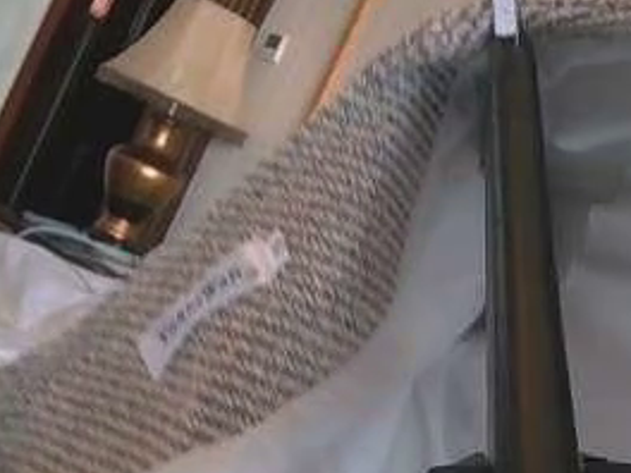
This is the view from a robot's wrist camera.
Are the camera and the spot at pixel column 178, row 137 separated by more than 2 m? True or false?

True.

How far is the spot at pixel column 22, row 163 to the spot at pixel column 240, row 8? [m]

About 1.246 m.

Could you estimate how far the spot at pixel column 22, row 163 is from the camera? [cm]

About 383.5 cm.

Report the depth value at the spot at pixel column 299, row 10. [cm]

About 289.8 cm.

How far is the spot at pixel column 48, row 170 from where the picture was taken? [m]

About 3.894 m.

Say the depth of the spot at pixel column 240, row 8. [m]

About 3.058 m.

